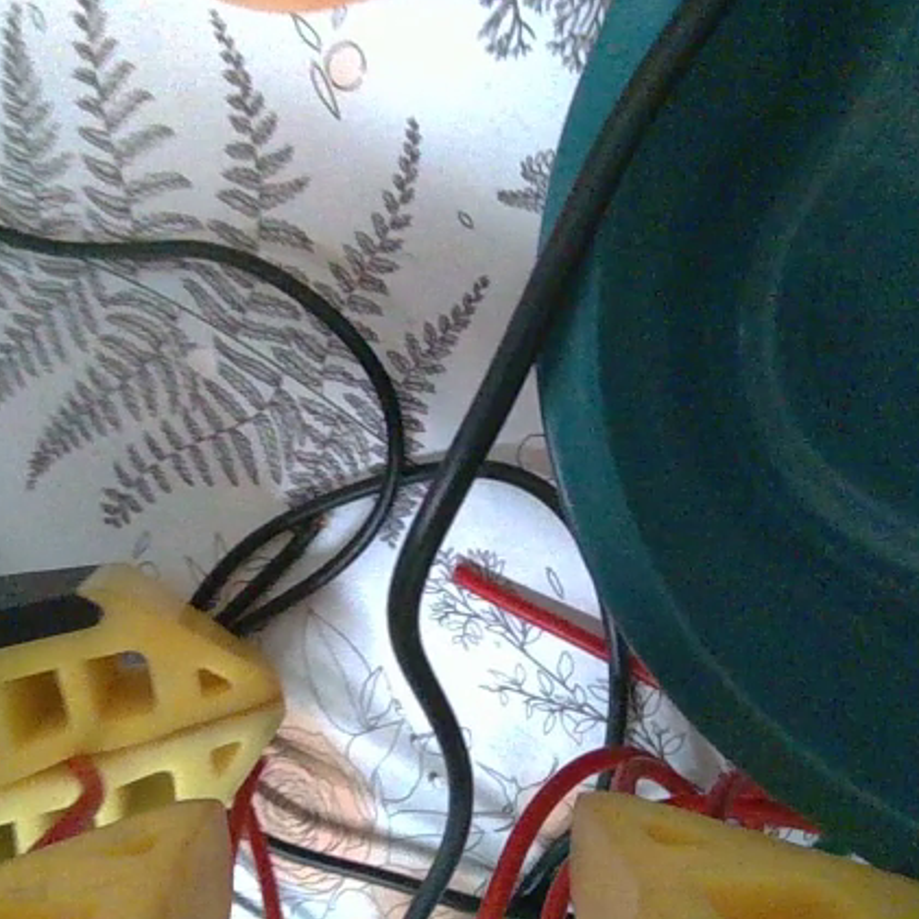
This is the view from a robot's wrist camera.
the teal bin at (x=813, y=363) along-axis offset from fingertips - 5cm
required lateral move for the teal bin at (x=813, y=363) - right
the teal bin at (x=813, y=363) vertical offset from gripper line, gripper frame - up by 4cm
